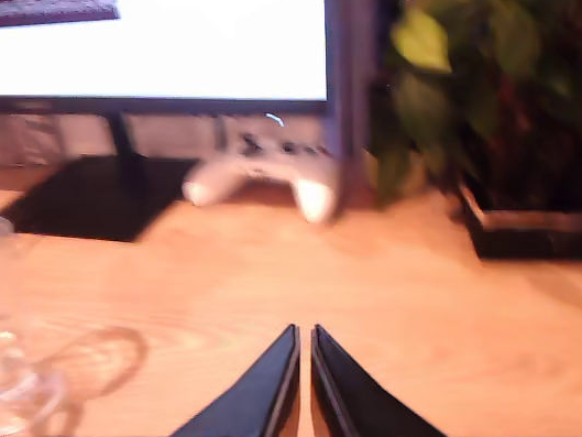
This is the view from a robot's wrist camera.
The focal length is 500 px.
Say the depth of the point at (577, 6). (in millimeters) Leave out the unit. 341
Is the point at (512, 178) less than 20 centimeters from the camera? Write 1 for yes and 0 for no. 0
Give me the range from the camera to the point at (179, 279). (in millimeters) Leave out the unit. 406
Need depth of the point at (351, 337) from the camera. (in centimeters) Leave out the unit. 32.9
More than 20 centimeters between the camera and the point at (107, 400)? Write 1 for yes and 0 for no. 1
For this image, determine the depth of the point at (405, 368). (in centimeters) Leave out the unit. 30.2
